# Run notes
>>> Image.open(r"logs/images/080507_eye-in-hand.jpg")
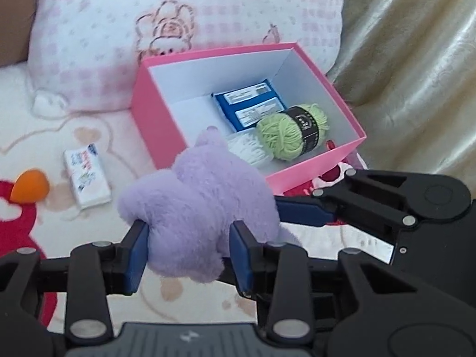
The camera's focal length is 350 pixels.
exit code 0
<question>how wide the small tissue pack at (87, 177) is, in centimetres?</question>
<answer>The small tissue pack at (87, 177): about 4.5 centimetres.</answer>
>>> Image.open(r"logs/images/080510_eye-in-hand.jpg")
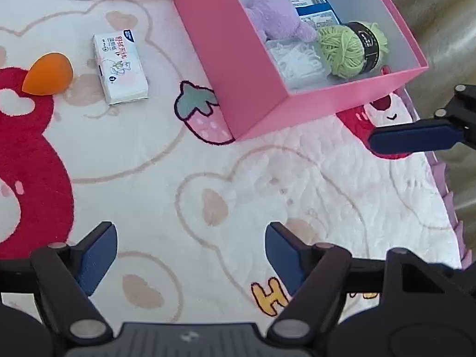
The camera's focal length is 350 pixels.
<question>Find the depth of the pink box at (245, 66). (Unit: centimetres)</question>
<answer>Maybe 31.8 centimetres.</answer>
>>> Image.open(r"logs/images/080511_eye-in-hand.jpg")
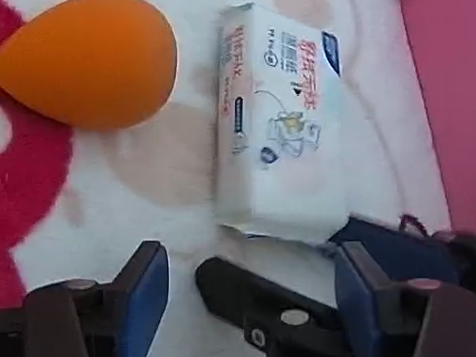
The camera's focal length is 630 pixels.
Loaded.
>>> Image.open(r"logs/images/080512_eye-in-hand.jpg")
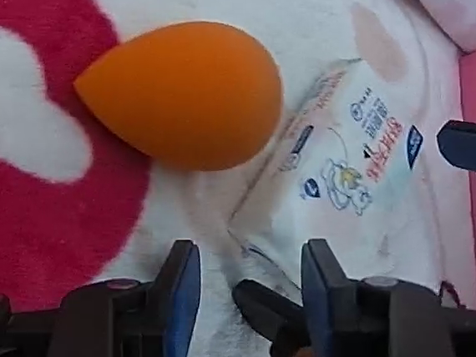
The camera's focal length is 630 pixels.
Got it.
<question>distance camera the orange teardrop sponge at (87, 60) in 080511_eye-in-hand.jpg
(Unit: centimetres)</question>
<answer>Around 16.4 centimetres.</answer>
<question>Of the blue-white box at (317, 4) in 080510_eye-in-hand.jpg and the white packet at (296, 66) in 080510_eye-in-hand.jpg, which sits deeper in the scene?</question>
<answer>It's the blue-white box.</answer>
